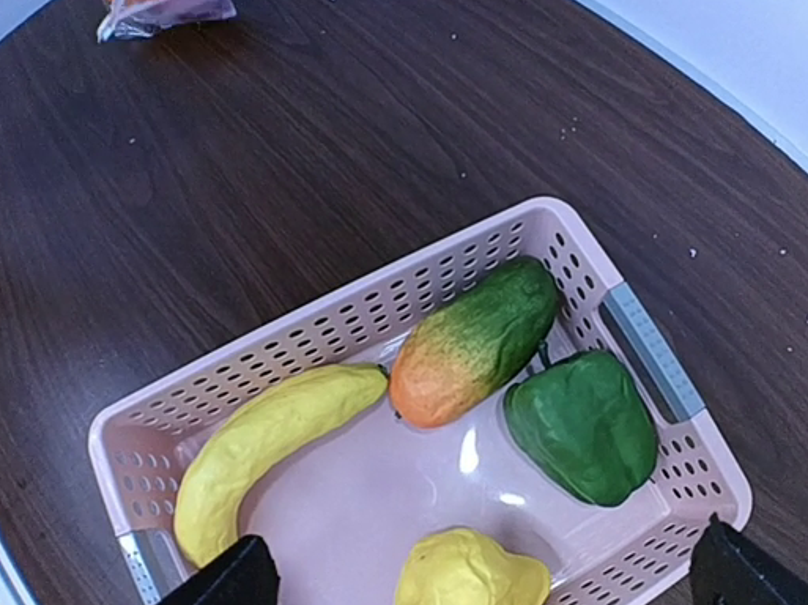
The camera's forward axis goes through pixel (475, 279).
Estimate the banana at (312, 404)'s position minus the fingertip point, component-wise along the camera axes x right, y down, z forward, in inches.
(-3.3, 0.4, 6.6)

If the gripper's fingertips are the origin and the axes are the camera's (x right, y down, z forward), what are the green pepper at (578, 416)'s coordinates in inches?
(2.0, 0.6, 6.6)

